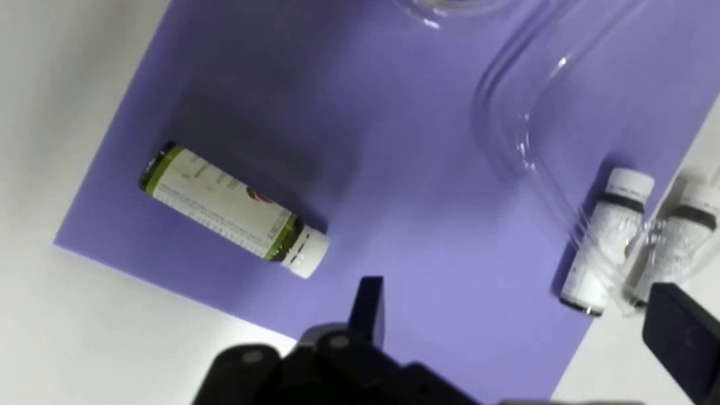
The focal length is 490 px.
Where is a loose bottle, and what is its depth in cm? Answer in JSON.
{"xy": [233, 207], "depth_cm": 20.3}
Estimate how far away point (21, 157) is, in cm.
20.1
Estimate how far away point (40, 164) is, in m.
0.20
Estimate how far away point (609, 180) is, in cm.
26.1
